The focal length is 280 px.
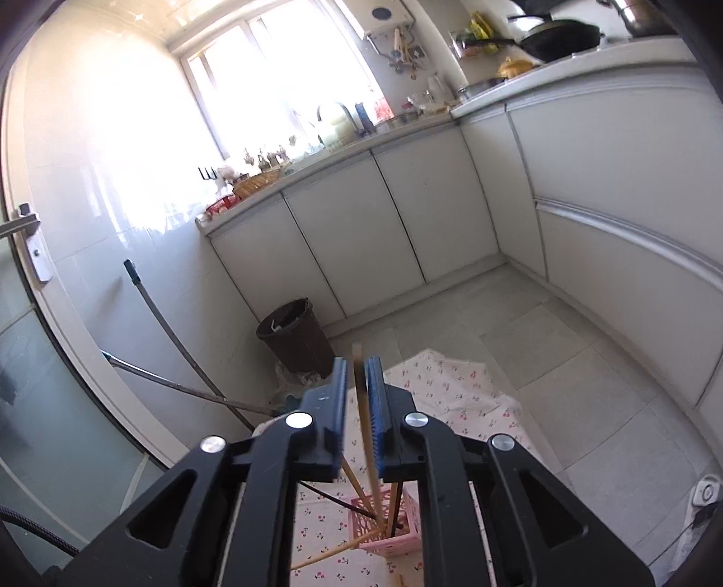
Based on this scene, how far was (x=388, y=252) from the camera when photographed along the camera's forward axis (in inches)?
47.06

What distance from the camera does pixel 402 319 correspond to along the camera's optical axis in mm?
1277

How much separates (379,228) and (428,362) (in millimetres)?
721

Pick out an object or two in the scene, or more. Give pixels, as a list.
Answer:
- pink basket (398,533)

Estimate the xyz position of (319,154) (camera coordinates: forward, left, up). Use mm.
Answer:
(1472, 220, 848)

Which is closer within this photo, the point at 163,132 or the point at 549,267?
the point at 549,267

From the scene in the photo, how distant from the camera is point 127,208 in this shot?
0.660m

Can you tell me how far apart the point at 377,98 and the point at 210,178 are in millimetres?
1087

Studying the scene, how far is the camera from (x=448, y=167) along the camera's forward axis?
104.1 centimetres

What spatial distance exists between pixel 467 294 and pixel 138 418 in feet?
4.166

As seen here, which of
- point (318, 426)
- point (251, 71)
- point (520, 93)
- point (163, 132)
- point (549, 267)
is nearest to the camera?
point (318, 426)

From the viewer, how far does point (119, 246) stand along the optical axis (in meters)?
0.598

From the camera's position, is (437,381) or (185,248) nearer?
(437,381)

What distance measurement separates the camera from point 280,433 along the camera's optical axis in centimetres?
6.7

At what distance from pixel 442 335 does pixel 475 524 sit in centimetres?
106.8

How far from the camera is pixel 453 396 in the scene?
0.467m

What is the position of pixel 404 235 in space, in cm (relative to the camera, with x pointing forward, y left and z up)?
(116.4, -20.3, 27.3)

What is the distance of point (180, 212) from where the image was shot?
0.972 meters
